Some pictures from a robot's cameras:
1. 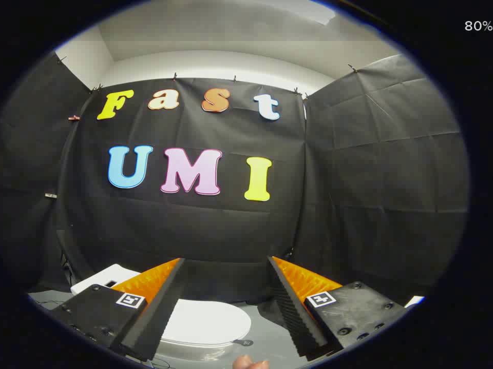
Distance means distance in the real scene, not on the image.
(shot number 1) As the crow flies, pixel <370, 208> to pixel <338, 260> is 0.398 meters.
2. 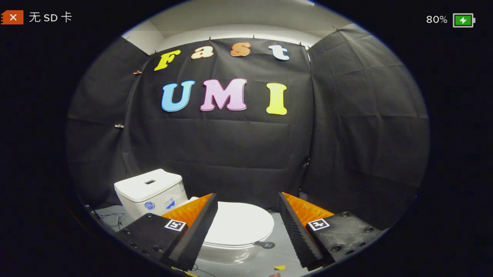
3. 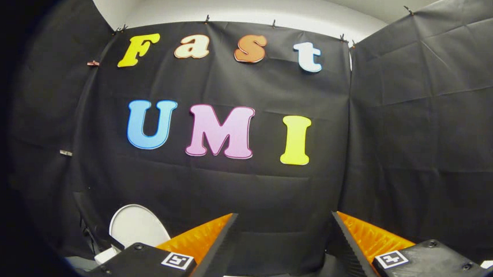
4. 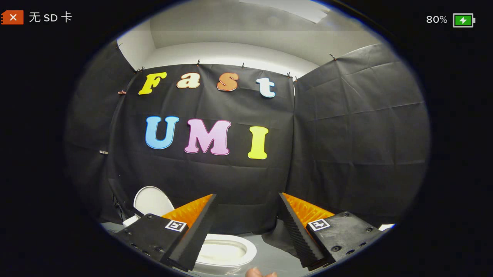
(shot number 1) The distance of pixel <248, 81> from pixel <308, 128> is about 0.658 meters.
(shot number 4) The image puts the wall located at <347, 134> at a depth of 0.655 meters.
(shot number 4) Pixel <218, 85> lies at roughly 1.006 meters from the camera.
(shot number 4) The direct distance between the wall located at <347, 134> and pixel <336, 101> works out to 0.302 meters.
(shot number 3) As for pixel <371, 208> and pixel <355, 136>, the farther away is pixel <355, 136>.
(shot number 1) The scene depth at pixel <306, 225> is 1.067 meters.
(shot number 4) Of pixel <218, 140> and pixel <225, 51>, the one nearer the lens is pixel <218, 140>.
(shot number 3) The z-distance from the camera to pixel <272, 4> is 1.470 meters.
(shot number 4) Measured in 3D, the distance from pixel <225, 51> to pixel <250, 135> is 1.490 meters.
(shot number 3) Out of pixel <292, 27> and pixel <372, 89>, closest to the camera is pixel <372, 89>.
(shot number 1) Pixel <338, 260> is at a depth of 0.766 meters.
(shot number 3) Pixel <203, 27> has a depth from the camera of 1.037 meters.
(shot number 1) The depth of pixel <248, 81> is 1.111 meters.
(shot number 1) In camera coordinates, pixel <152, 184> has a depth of 0.887 meters.
